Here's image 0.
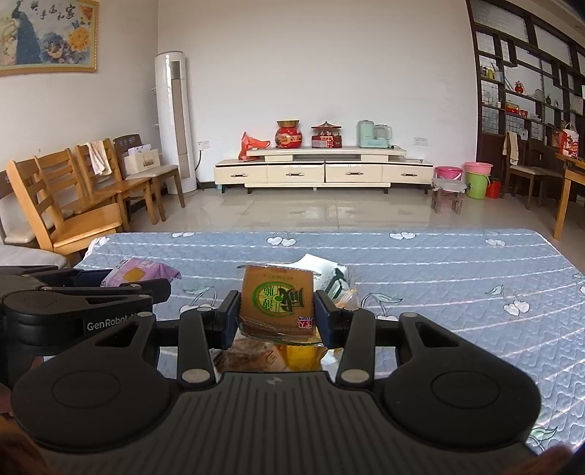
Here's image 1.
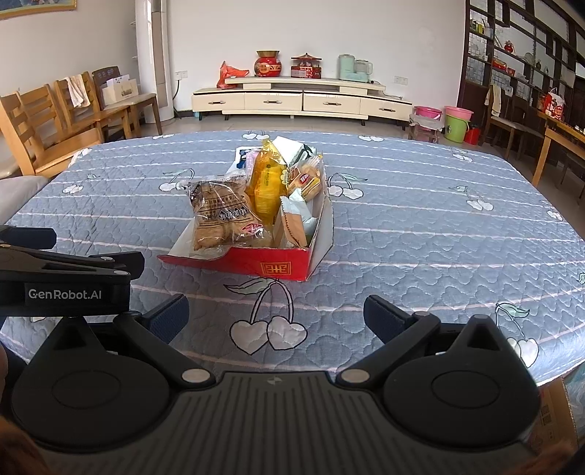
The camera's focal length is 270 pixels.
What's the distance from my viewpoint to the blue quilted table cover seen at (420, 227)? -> Approx. 0.35 m.
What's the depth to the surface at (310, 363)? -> Approx. 0.20 m.
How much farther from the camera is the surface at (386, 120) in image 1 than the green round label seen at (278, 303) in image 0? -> 2.44 m.
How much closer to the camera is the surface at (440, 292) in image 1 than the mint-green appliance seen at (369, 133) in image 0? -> 2.10 m.
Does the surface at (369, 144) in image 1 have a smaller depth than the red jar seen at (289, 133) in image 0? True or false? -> True.
